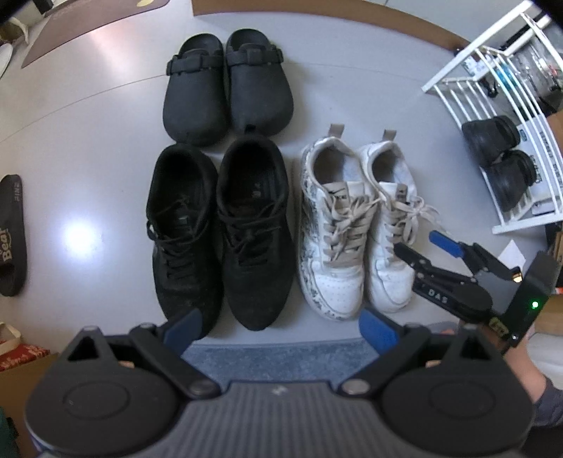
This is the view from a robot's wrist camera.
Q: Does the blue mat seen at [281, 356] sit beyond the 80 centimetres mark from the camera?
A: No
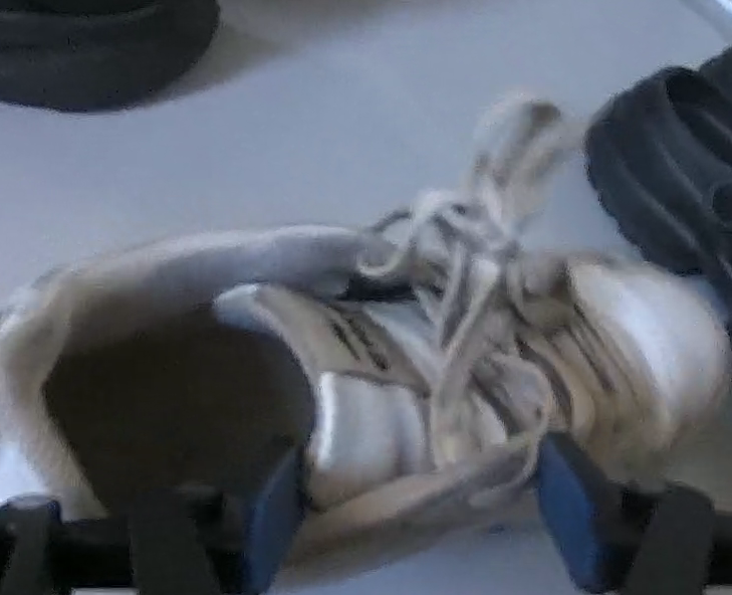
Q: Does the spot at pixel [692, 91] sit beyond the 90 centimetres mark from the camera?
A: No
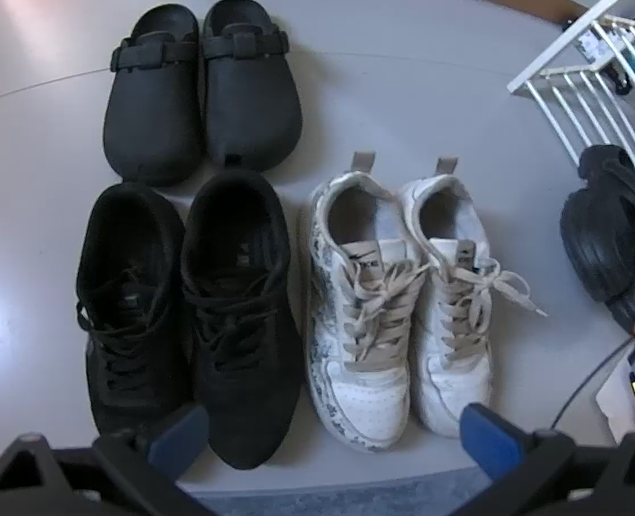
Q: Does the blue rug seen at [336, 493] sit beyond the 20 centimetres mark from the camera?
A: Yes
